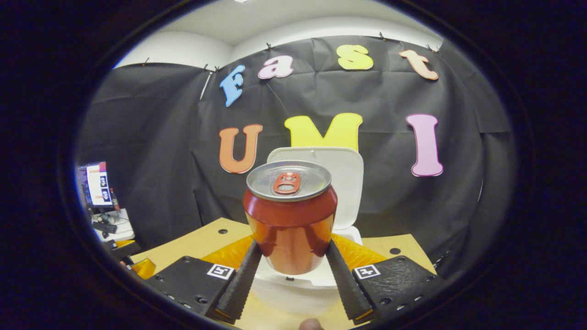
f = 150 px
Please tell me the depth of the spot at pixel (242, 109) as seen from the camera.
30.8 inches
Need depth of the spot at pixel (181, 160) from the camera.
33.0 inches
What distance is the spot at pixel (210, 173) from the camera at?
34.0 inches
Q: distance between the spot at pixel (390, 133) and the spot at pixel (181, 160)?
50.5 inches
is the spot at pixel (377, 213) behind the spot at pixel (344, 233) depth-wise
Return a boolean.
True
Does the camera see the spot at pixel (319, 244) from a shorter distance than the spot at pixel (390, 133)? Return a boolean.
True
